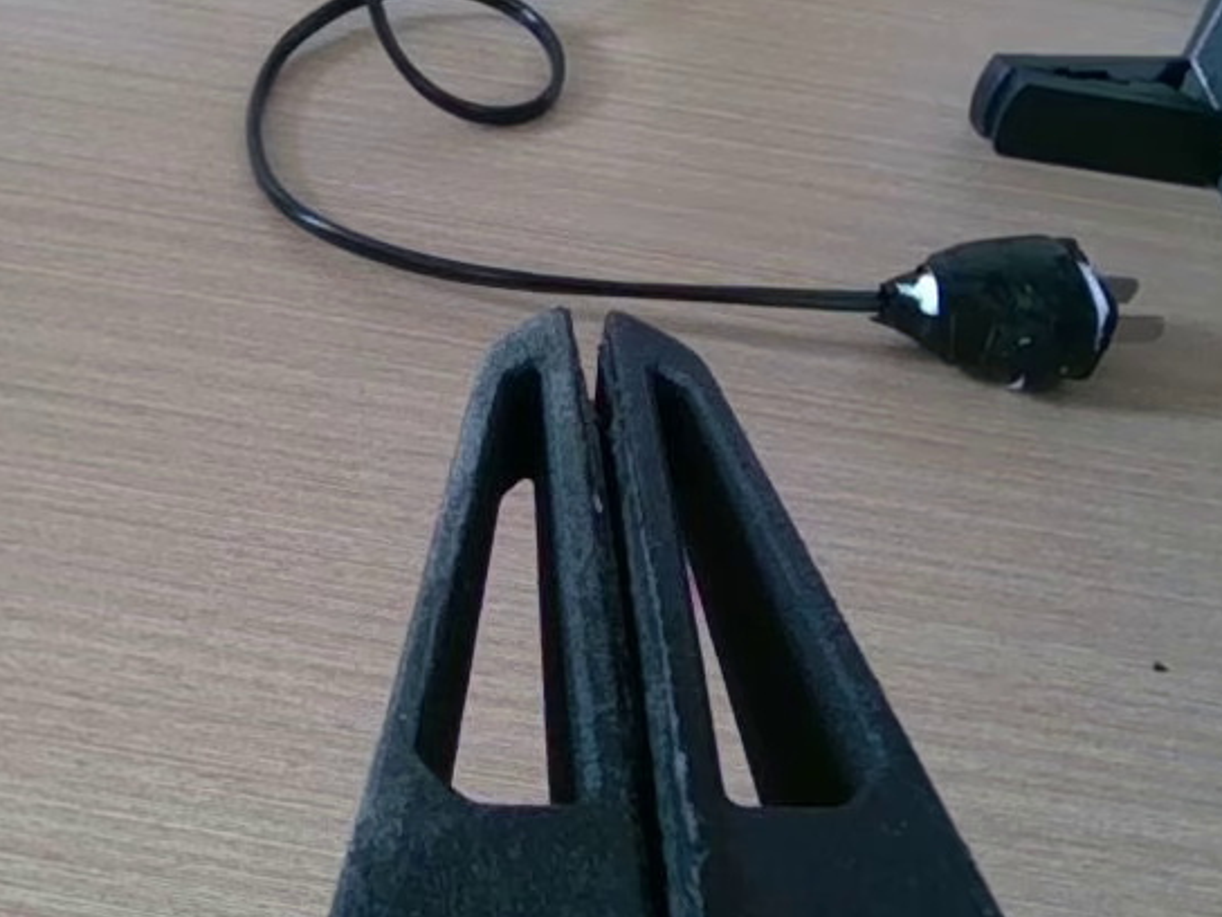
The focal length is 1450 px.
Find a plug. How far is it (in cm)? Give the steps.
Location: (1005, 306)
Endpoints: (874, 313), (1122, 313)
Size in pixels = 1122 - 874 = 248 px
True size: about 5.1 cm
Distance = focal length * true size / size in pixels = 1450 * 5.1 / 248 = 29.8 cm
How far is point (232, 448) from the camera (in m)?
0.271
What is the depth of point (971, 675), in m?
0.252
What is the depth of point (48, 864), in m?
0.204
